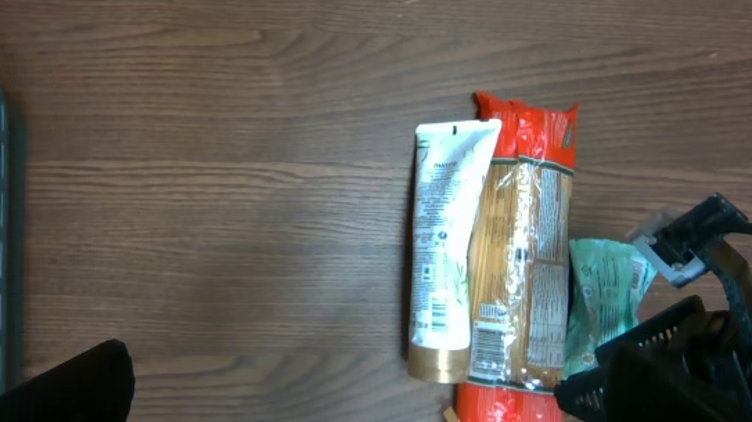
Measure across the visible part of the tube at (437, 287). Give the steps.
Physical size ≈ 20.8 cm
Edge pixels: (425, 379), (459, 122)
Size in pixels = √((459 - 425)² + (379 - 122)²) = 259 px
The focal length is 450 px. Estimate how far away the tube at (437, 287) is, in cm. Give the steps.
Distance from the camera = focal length × physical size / size in pixels = 450 × 20.8 / 259 = 36.1 cm
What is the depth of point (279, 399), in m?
0.369
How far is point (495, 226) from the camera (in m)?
0.367
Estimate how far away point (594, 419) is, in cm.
27.3
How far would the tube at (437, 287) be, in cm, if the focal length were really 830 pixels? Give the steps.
Distance from the camera = focal length × physical size / size in pixels = 830 × 20.8 / 259 = 66.7 cm
